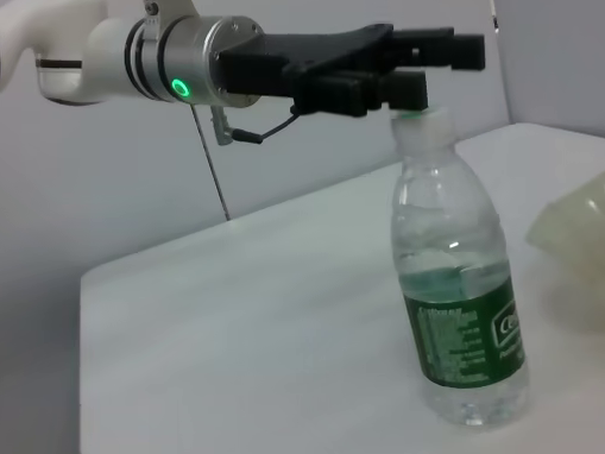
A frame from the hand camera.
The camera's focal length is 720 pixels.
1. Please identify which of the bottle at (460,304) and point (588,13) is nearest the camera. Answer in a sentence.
Weighing the bottle at (460,304) against point (588,13) for camera distance, the nearer is the bottle at (460,304).
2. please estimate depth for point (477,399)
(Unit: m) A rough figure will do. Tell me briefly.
The camera sees point (477,399) at a depth of 0.39 metres.
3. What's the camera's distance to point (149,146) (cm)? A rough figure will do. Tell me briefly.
From the lens, point (149,146) is about 85 centimetres away.
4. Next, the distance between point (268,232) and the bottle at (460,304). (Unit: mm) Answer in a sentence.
Measured point to point, point (268,232) and the bottle at (460,304) are 458 millimetres apart.
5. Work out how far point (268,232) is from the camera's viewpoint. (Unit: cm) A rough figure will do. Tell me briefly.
The distance between the lens and point (268,232) is 81 centimetres.
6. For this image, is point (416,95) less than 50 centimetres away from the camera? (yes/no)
Yes
